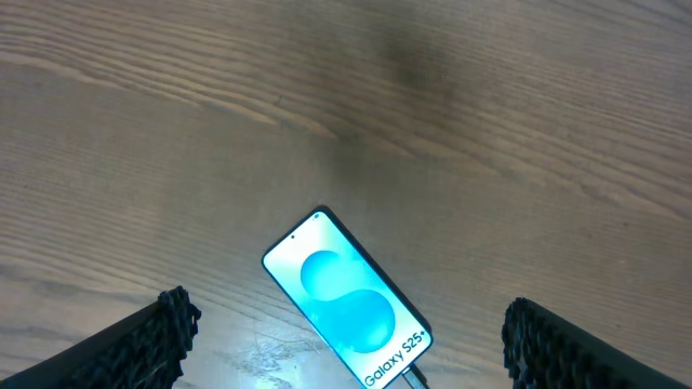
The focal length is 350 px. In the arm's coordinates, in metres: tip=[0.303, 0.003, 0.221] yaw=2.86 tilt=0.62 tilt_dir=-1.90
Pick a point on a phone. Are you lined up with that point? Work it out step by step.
Phone: at (363, 318)
Going straight down, the gripper lands at: (338, 273)
Offset right in the picture ~ 0.023 m
Offset up in the picture ~ -0.038 m
Picture right, in the arm's axes = (cos(yaw), sin(yaw)) = (cos(2.86), sin(2.86)) = (-0.961, 0.278)
Picture up, in the arm's axes = (-sin(yaw), cos(yaw)) = (-0.278, -0.961)
Move = offset right * picture right + offset up * picture up = 0.023 * (-0.961, 0.278) + (-0.038) * (-0.278, -0.961) = (-0.012, 0.043) m
New position = tip + move = (0.303, 0.003) + (-0.012, 0.043) = (0.291, 0.046) m
Distance to move = sqrt((-0.012)**2 + 0.043**2) = 0.045 m
Lined up (within 0.02 m)? 0.045 >= 0.02, so no
